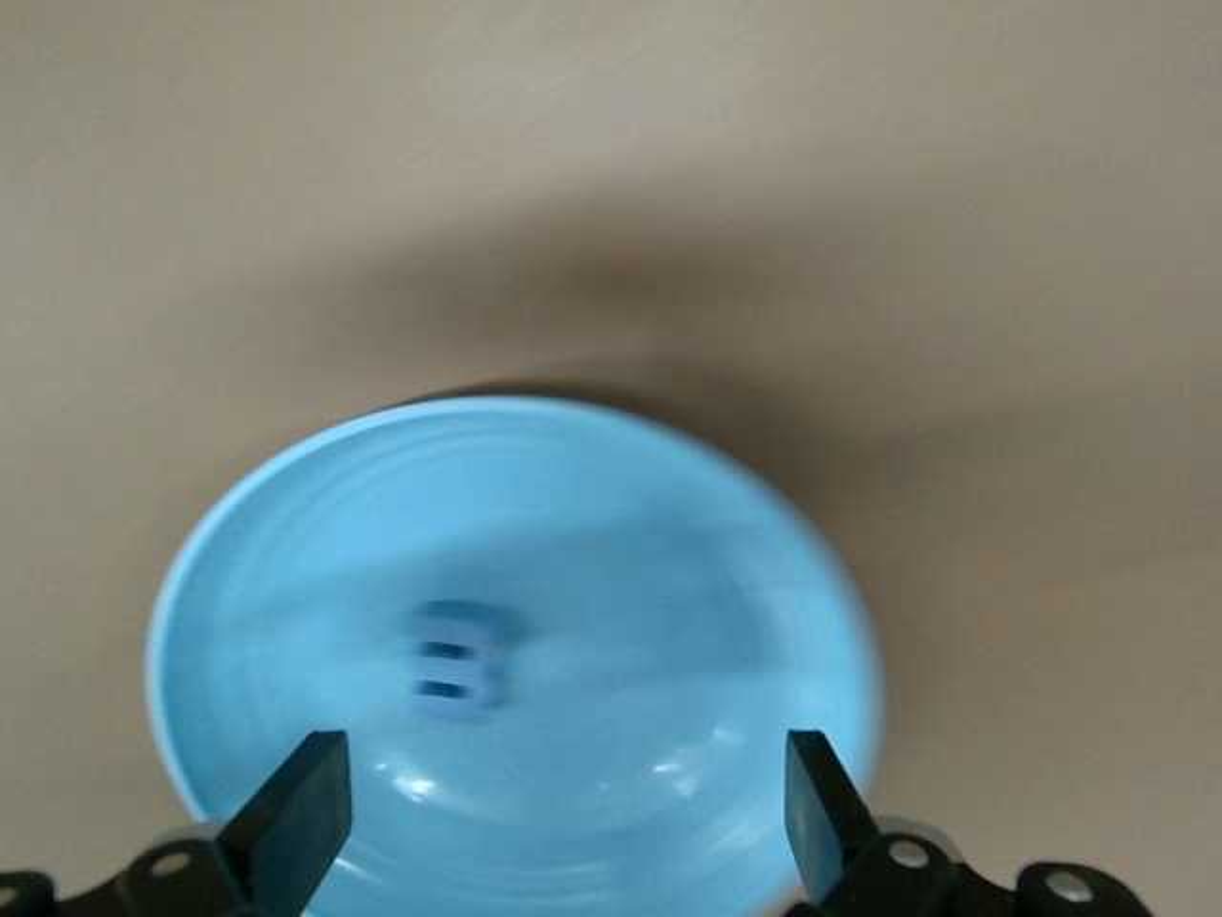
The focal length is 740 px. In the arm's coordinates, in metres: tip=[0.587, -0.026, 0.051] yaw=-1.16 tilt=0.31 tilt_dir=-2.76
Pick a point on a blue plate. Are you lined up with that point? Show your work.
Blue plate: at (566, 625)
Where the gripper would land: (581, 614)
Gap right in the image ≈ -0.005 m
Gap up in the image ≈ -0.003 m
Image right, in the arm's axes = (cos(yaw), sin(yaw)) = (cos(-1.16), sin(-1.16)) = (0.399, -0.917)
Image up, in the arm's axes = (-sin(yaw), cos(yaw)) = (0.917, 0.399)
Move = gap right · image right + gap up · image up = -0.005 · (0.399, -0.917) + (-0.003) · (0.917, 0.399) = (-0.005, 0.003) m
New position = tip + move = (0.587, -0.026) + (-0.005, 0.003) = (0.582, -0.023) m
Length of the move = √((-0.005)² + 0.003²) = 0.006 m
Lined up (within 0.02 m)? 0.006 < 0.02, so yes
